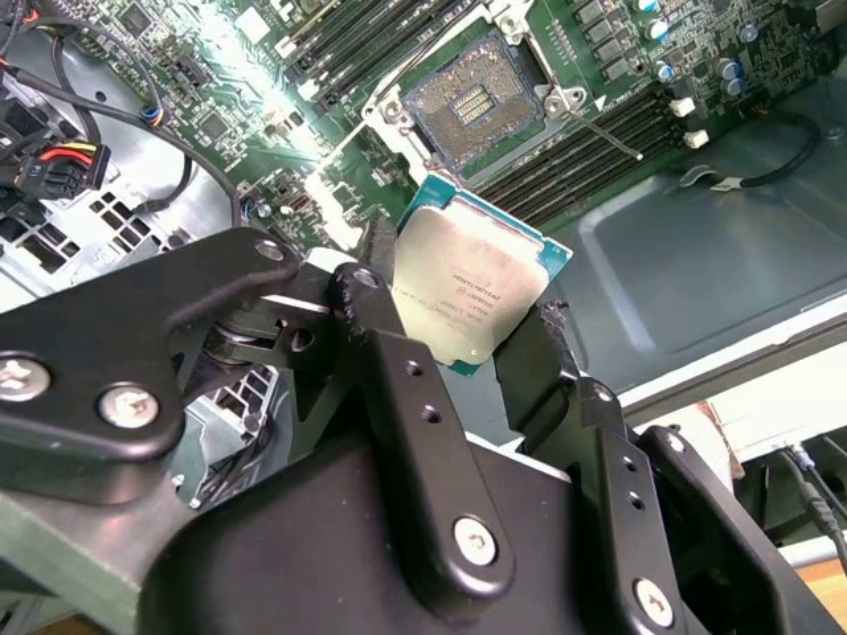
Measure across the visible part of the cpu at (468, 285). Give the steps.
Physical size ≈ 4.2 cm
Endpoints: (396, 243), (524, 317)
Apparent size = sqrt((524 - 396)^2 + (317 - 243)^2) = 148 px
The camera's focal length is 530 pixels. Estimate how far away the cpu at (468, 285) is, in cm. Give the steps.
Distance from the camera = focal length * physical size / apparent size = 530 * 4.2 / 148 = 15.0 cm
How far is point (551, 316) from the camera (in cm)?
14.6
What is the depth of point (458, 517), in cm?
6.4
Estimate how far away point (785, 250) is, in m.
0.211
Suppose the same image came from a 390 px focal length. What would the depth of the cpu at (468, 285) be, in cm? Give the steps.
Distance from the camera = focal length * physical size / apparent size = 390 * 4.2 / 148 = 11.1 cm
